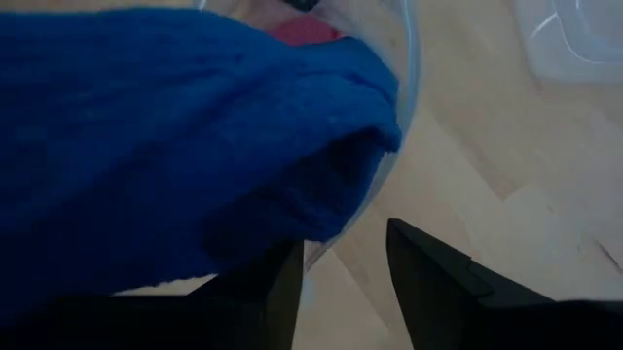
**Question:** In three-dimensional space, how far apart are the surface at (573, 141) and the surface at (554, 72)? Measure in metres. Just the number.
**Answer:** 0.065

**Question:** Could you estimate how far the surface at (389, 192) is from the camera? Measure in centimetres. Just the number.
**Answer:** 24.4

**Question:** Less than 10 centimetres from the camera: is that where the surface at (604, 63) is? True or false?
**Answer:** False

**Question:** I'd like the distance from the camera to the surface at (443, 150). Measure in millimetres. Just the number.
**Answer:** 255

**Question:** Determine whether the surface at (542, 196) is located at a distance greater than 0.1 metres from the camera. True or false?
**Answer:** True

